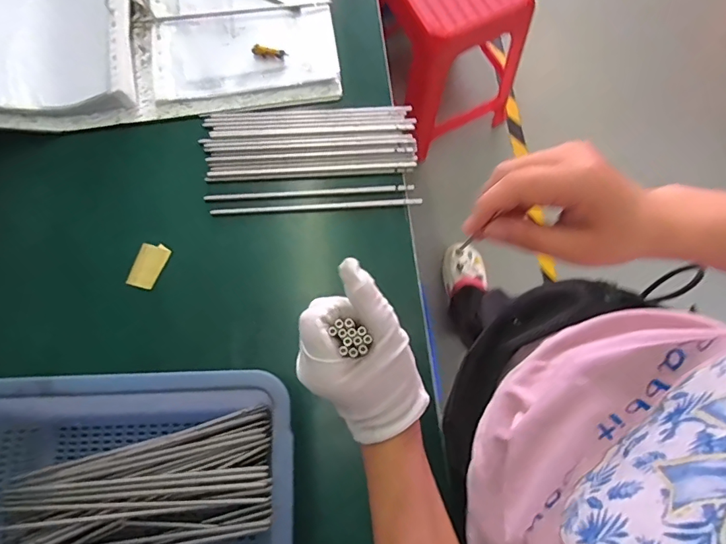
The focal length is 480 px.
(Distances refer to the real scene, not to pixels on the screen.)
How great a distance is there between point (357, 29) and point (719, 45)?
4.672ft

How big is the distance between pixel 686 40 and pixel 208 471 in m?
1.790

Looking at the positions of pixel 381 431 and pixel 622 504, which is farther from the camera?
pixel 381 431

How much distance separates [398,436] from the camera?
1.034ft

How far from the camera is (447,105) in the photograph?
4.599ft

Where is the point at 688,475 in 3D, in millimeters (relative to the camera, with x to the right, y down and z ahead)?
(141, 88, 206)

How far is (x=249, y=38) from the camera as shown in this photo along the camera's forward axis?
611mm

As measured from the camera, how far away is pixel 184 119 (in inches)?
23.47

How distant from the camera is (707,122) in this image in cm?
158.2

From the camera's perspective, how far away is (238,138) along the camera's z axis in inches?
23.01

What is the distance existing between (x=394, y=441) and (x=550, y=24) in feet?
6.029

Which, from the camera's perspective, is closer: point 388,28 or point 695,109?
point 388,28

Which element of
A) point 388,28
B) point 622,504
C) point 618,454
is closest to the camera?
point 622,504

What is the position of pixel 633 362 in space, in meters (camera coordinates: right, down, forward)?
(0.182, 0.061, 0.320)

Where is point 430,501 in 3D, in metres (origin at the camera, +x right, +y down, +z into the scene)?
(0.046, 0.155, 0.320)

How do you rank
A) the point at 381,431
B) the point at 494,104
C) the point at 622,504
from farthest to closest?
1. the point at 494,104
2. the point at 381,431
3. the point at 622,504

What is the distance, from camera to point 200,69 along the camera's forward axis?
1.964 feet

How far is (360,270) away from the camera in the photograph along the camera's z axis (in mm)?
291

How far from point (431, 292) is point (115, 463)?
0.829m

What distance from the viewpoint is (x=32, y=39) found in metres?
0.579

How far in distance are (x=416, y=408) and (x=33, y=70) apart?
0.602 metres

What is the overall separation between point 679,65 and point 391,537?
179.3cm

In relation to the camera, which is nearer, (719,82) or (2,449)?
(2,449)
